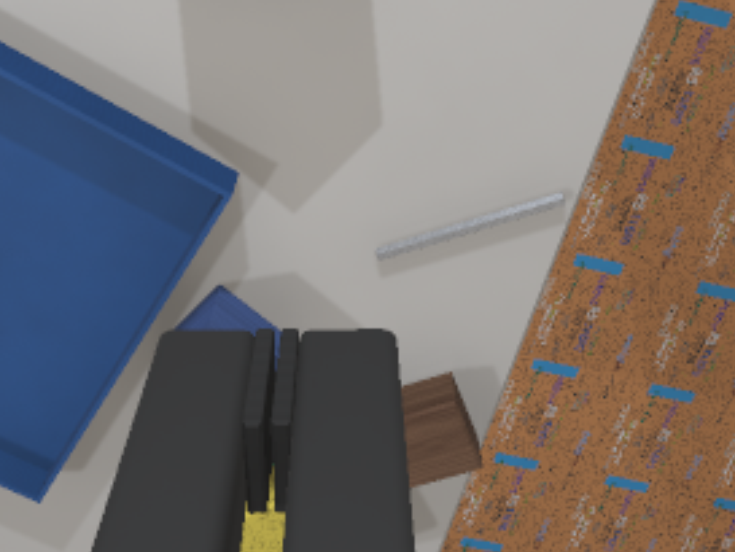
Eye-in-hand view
Which is farther from the spot the photo was taken from, pixel x=90, y=494 or the tray at x=14, y=259? Use a full sentence.

Depth comparison of pixel x=90, y=494 and the tray at x=14, y=259: the farther is pixel x=90, y=494.

Please report the distance between the lens and pixel x=526, y=445. Use a full sentence.

The camera is separated from pixel x=526, y=445 by 157cm.

Say how far the tray at x=14, y=259 is from pixel x=47, y=327. Use a full sentence.

As the crow flies, the tray at x=14, y=259 to pixel x=47, y=327 is 3cm.

